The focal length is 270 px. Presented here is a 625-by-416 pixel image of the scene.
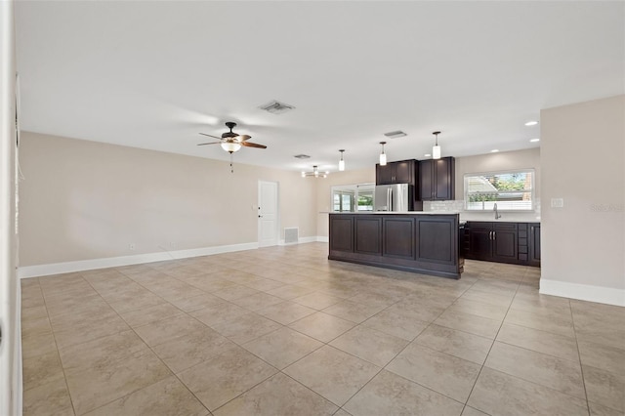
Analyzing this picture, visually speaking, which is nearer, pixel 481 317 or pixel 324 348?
pixel 324 348

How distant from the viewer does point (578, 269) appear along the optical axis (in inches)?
139

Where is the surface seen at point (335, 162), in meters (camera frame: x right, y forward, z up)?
(0.65, 7.77, 1.29)

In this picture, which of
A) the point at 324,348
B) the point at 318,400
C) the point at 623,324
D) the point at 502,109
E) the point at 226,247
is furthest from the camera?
the point at 226,247

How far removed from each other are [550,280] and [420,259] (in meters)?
1.76

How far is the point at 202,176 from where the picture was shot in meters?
6.98

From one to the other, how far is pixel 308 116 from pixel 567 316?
3.92 m

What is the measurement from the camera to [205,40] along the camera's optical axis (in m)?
2.27

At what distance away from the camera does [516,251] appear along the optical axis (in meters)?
5.63

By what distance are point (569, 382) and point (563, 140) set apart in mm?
3170

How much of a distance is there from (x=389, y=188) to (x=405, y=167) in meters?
0.70

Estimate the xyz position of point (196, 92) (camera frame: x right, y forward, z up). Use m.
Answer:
(-1.35, 3.21, 1.35)

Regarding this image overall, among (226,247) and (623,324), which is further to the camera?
(226,247)

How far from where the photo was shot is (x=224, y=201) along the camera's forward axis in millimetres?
7422

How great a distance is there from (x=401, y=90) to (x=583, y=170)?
261 cm

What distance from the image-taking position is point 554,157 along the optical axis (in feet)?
12.1

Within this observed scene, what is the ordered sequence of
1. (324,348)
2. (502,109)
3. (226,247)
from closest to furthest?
(324,348)
(502,109)
(226,247)

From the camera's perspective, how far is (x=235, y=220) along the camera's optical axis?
769 centimetres

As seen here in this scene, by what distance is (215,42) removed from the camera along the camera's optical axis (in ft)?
7.52

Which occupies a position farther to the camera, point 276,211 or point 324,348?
point 276,211

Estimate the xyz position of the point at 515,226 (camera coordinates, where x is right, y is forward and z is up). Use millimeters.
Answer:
(4184, 5652, -373)

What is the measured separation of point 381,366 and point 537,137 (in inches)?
212

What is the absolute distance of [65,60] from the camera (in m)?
2.53
